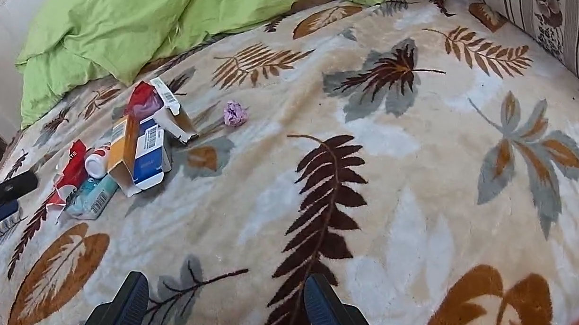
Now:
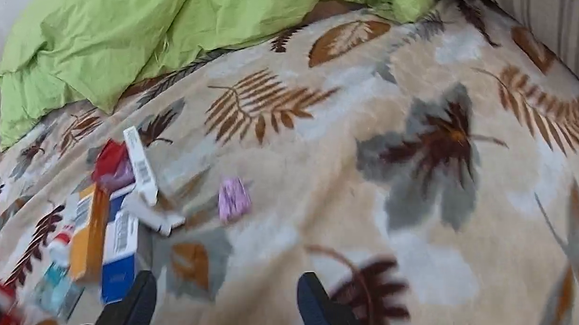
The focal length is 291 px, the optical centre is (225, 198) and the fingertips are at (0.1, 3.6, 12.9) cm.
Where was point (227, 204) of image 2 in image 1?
[230, 114]
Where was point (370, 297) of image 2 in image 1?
[333, 154]
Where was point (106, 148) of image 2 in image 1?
[137, 88]
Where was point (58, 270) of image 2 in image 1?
[92, 181]
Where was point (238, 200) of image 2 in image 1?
[238, 112]
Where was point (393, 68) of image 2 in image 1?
[355, 31]
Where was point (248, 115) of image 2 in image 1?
[245, 71]
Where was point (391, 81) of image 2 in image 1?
[352, 39]
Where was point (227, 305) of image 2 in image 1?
[230, 174]
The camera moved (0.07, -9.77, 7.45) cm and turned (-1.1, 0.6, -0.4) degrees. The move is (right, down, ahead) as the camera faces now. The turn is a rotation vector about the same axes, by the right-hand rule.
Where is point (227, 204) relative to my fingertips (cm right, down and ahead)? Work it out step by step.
In image 1: (230, 114)
Lens distortion: small
Without the rotation = (230, 114) rotated by (1.1, -0.6, 0.4) degrees = (228, 108)
Parallax in y = 108 − 204 = -96 px
Pixels from centre = 108 − 198 = -90 px
Depth = (focal length × move down − pixels from centre × move ahead) / parallax = (291 × (-9.77) − (-90) × 7.45) / (-96) = (-2843.07 − (-670.5)) / (-96) = -2172.57 / (-96) = 22.6 cm
Right of the camera = (x − centre x) × depth / focal length = (227 − 225) × 22.6 / 291 = 0.2 cm
Down from the camera = (y − centre y) × depth / focal length = (204 − 198) × 22.6 / 291 = 0.5 cm
From the fingertips = (right, down, depth) − fingertips = (0.2, 0.5, 22.6) − (0.1, 3.6, 12.9) = (0.1, -3.1, 9.7) cm
Is that point where the fingertips would close? no
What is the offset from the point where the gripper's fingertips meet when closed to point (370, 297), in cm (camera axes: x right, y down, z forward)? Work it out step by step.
In image 1: (333, 154)
Lens distortion: too large to triangulate
Estimated depth ≈ 15.0 cm
Right of the camera ≈ 8.6 cm
Down from the camera ≈ 5.9 cm
From the fingertips = (right, down, depth) − fingertips = (8.6, 5.9, 15.0) − (0.1, 3.6, 12.9) = (8.5, 2.3, 2.1) cm
Is that point where the fingertips would close? no
